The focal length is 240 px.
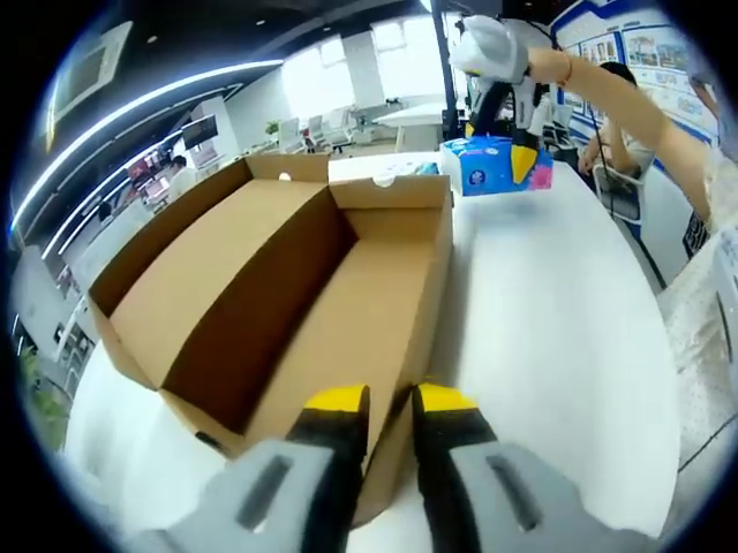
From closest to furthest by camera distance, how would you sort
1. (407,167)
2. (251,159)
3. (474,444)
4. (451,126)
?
(474,444)
(251,159)
(407,167)
(451,126)

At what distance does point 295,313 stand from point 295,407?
100mm

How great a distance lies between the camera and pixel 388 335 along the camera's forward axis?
21.6cm

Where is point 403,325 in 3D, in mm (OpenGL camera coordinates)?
(16, -43, -221)

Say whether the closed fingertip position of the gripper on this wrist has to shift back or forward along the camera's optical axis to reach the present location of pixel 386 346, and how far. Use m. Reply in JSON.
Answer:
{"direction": "forward", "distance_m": 0.083}

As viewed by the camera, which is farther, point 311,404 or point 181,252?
point 181,252

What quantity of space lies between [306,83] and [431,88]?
2.41m

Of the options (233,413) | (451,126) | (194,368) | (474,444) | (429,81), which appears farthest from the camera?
(429,81)

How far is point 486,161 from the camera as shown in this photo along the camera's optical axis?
0.27 metres

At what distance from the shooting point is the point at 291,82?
3.35 metres

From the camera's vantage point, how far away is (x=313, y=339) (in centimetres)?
22.0

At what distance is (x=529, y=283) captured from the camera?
23.0cm

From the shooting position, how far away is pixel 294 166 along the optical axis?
0.939ft

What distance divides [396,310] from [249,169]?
0.991 feet

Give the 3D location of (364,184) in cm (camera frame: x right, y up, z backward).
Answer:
(-2.4, 11.1, -27.0)

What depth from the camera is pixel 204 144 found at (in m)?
2.32

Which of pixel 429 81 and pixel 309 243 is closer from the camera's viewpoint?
pixel 309 243

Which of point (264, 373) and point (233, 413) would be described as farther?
point (264, 373)

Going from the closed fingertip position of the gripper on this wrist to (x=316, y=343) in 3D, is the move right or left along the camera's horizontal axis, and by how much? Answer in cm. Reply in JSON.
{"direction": "left", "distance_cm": 6.2}

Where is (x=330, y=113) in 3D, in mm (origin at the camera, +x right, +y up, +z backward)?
(-968, 2907, -3441)

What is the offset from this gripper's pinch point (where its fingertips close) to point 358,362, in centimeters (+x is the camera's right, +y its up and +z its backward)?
(-2.1, -2.1, -7.4)

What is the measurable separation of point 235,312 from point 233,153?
233.90 inches

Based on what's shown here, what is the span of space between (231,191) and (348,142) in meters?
3.81

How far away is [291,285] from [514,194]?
39.7cm

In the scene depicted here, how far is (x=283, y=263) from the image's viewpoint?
0.22 m

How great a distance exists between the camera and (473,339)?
199 mm

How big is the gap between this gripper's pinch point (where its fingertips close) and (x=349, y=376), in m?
0.08
